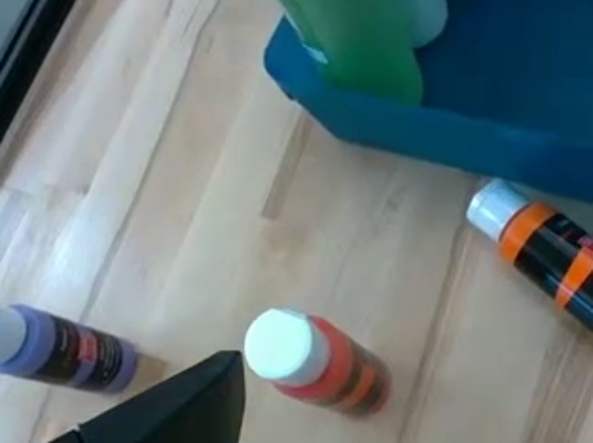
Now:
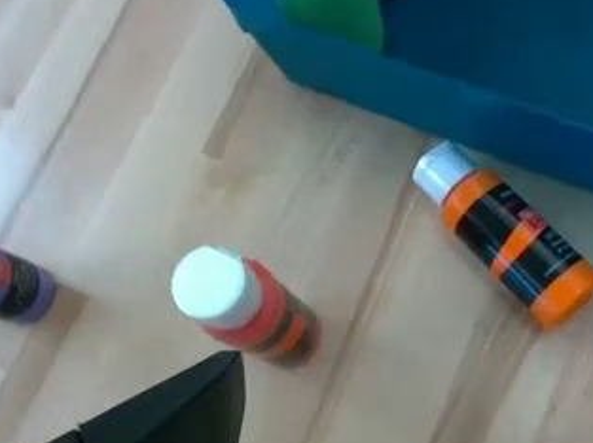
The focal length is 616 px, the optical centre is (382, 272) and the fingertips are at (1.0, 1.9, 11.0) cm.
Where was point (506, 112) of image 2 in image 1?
[551, 148]
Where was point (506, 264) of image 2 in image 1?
[570, 293]
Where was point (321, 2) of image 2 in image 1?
[358, 65]
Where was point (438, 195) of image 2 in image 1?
[494, 232]
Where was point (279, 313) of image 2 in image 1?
[348, 366]
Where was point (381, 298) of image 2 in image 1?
[446, 340]
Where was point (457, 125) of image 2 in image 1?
[504, 165]
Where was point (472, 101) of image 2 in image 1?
[517, 140]
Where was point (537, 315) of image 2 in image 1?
out of view
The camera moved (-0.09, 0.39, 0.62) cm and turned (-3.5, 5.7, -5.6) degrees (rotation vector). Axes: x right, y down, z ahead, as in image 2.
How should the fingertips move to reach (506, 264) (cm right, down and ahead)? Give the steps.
Same point in image 1: (570, 293)
Lens distortion: small
Without the rotation = (570, 293) rotated by (3.5, -5.7, 5.6) degrees = (504, 270)
Disparity in y = 270 − 264 = 6 px, too small to triangulate
Depth ≈ 27.1 cm
Right of the camera = (x − centre x) × depth ÷ focal length = (506 − 382) × 27.1 ÷ 616 = 5.5 cm
Down from the camera = (y − centre y) × depth ÷ focal length = (264 − 272) × 27.1 ÷ 616 = -0.4 cm
From the fingertips = (right, down, depth) − fingertips = (5.5, -0.4, 27.1) − (1.0, 1.9, 11.0) = (4.5, -2.3, 16.1) cm
Between the fingers? no
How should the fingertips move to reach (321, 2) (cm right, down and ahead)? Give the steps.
Same point in image 1: (358, 65)
Lens distortion: small, but there's too little parallax to triangulate reliably
Depth ≈ 28.3 cm
Right of the camera = (x − centre x) × depth ÷ focal length = (321 − 382) × 28.3 ÷ 616 = -2.8 cm
Down from the camera = (y − centre y) × depth ÷ focal length = (2 − 272) × 28.3 ÷ 616 = -12.4 cm
From the fingertips = (right, down, depth) − fingertips = (-2.8, -12.4, 28.3) − (1.0, 1.9, 11.0) = (-3.8, -14.3, 17.3) cm
Between the fingers? no
